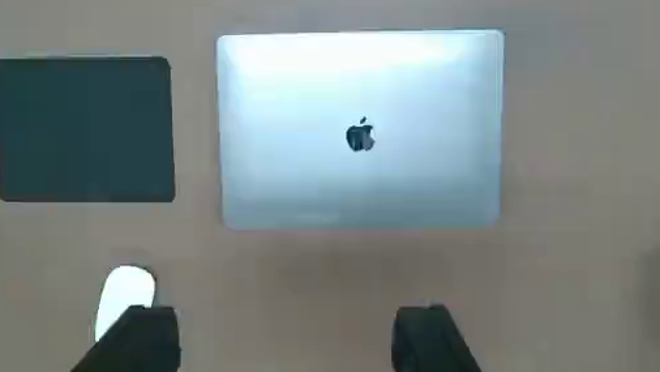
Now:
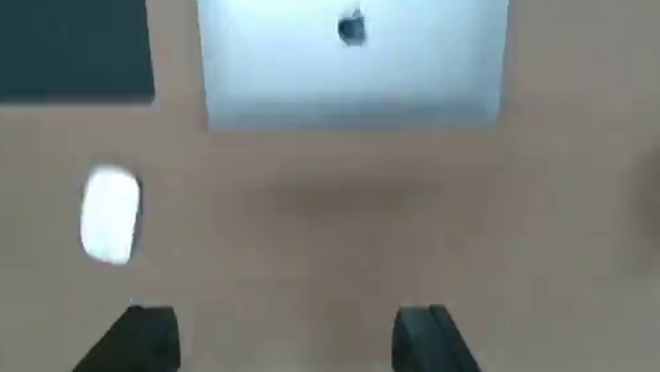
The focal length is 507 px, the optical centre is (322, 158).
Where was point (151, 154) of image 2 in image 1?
[169, 251]
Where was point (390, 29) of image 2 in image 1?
[394, 137]
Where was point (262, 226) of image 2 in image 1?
[272, 322]
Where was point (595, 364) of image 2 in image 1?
out of view
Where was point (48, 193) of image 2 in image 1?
[67, 287]
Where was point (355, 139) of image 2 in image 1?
[362, 238]
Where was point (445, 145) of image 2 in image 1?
[448, 244]
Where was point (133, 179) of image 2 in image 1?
[149, 274]
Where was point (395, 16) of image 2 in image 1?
[399, 126]
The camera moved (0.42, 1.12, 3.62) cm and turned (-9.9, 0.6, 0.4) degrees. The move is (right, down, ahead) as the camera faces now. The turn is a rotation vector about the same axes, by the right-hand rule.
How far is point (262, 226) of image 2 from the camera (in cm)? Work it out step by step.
Same point in image 1: (272, 322)
Lens distortion: small
Without the rotation = (272, 322) rotated by (9.9, -0.6, -0.4) degrees = (269, 230)
Parallax in x = 269 - 262 = 7 px, too small to triangulate
Estimated depth ≈ 57.9 cm
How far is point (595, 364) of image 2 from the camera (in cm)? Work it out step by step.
Same point in image 1: out of view, so can't triangulate
Estimated depth ≈ 62.8 cm
